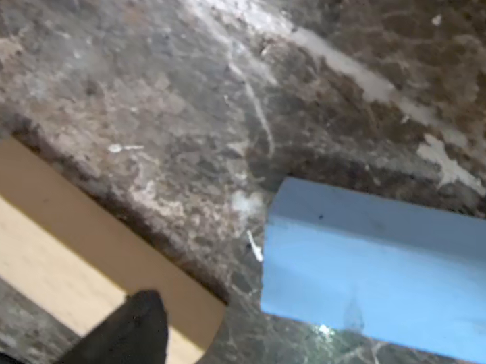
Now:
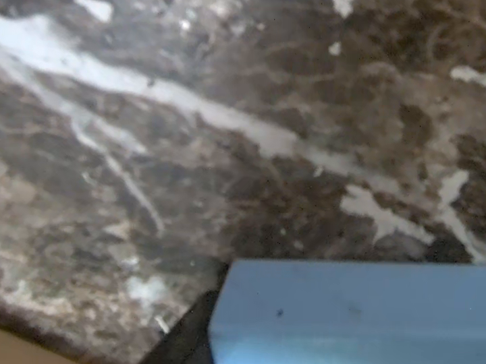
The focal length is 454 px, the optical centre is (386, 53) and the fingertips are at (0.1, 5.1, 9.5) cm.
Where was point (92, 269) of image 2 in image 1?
[209, 179]
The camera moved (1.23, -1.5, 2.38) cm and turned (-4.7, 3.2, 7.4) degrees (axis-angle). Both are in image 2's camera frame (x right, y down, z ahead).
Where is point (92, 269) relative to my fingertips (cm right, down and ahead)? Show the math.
In image 1: (209, 179)
Lens distortion: small
Corrected for the turn = (209, 179) rotated by (4.7, -3.2, -7.4) degrees = (199, 165)
Disparity in x = 199 − 92 = 107 px
Pixels from centre = 199 − 386 = -187 px
Depth = (focal length × move right − pixels from centre × move ahead) ÷ disparity = (454 × 1.23 − (-187) × 2.38) ÷ 107 = (558.42 − (-445.06)) ÷ 107 = 1003.48 ÷ 107 = 9.4 cm
Right of the camera ≈ -6.1 cm
Down from the camera ≈ 4.2 cm
From the fingertips = (right, down, depth) − fingertips = (-6.1, 4.2, 9.4) − (0.1, 5.1, 9.5) = (-6.2, -0.9, -0.1) cm
Between the fingers? no
